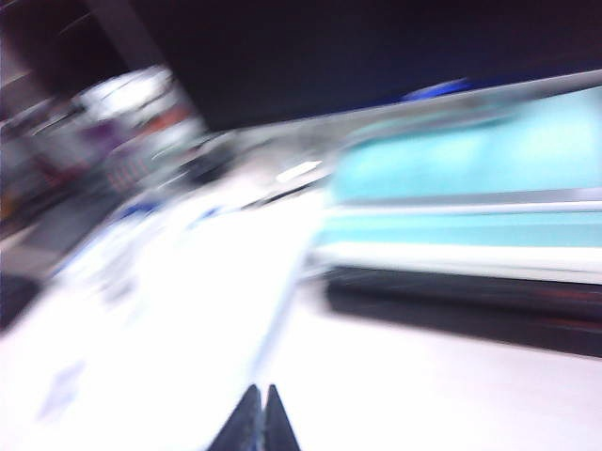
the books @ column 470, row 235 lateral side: Right.
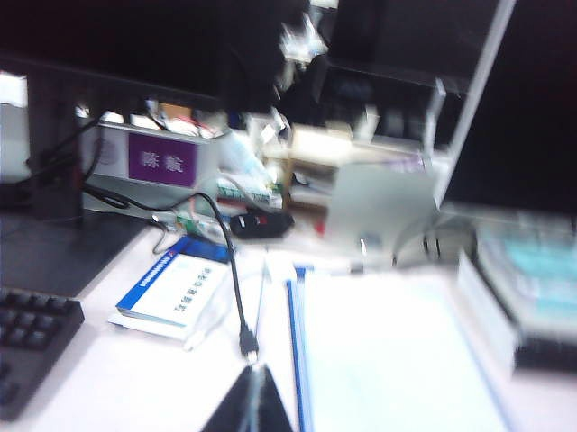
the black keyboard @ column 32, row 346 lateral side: Left.
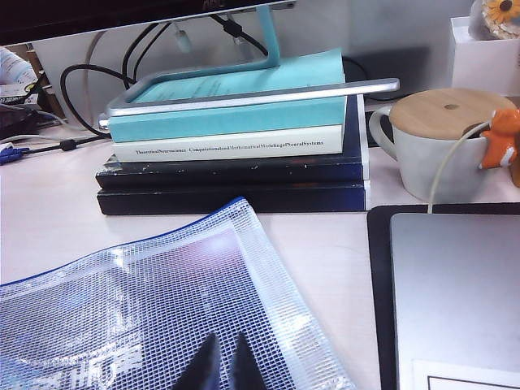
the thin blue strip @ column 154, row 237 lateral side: Left.
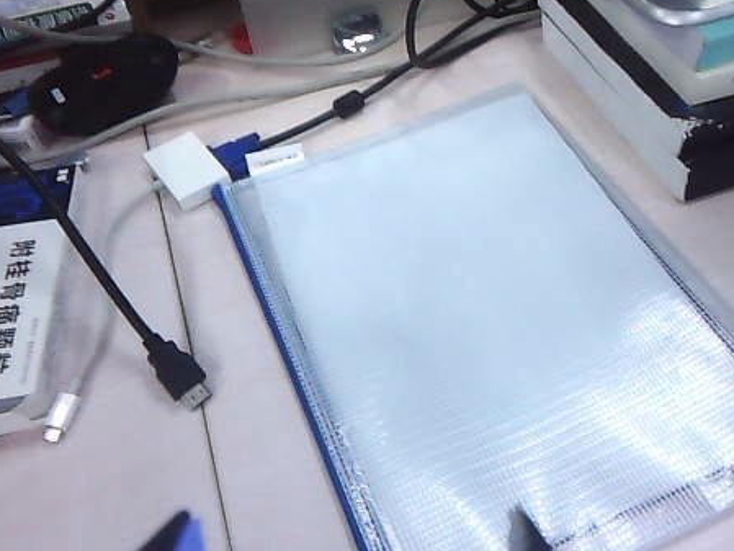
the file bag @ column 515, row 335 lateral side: Right.
